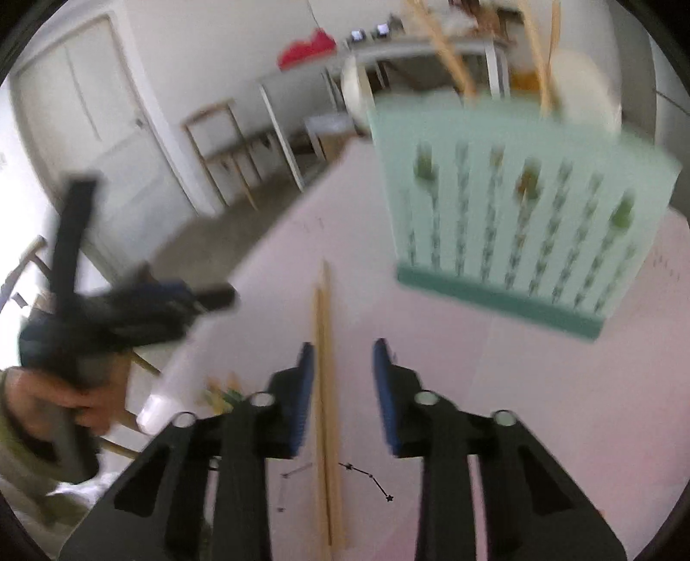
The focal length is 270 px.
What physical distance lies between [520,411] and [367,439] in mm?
91

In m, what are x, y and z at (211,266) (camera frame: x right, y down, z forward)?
(-0.642, -0.089, 1.199)

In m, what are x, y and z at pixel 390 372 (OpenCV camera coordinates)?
(0.018, 0.033, 0.095)

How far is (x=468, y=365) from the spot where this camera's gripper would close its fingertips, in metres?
0.08

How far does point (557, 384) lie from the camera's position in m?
0.12

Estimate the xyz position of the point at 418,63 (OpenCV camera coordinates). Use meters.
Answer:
(0.526, -1.535, 1.309)

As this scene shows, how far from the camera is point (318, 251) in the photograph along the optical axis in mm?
257

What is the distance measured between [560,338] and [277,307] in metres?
0.22

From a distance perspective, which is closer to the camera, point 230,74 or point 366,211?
point 366,211

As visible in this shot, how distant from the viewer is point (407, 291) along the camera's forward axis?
0.20 meters

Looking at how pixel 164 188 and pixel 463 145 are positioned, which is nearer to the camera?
pixel 463 145

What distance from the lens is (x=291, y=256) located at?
0.26 m

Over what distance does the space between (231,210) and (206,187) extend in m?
0.26

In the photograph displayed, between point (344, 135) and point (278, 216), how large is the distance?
0.55m

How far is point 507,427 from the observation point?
6.1cm

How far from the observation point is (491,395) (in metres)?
0.13

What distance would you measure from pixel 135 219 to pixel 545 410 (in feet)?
6.71

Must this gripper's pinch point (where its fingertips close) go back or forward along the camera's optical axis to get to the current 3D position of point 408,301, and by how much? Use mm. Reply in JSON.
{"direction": "forward", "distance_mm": 61}

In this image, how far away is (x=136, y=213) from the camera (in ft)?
4.46

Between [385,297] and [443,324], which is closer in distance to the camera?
[443,324]

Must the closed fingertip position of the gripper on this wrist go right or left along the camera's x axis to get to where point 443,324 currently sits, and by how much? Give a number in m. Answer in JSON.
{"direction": "right", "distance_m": 0.068}

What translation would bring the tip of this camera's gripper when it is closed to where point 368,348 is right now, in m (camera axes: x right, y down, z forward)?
(0.016, 0.006, 0.044)

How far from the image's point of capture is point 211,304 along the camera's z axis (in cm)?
17.8

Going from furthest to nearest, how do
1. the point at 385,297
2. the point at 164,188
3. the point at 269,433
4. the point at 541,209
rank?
the point at 164,188, the point at 385,297, the point at 541,209, the point at 269,433

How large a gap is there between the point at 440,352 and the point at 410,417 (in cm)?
9.2

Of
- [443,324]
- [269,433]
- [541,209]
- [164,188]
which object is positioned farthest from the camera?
[164,188]

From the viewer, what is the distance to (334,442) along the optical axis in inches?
5.30
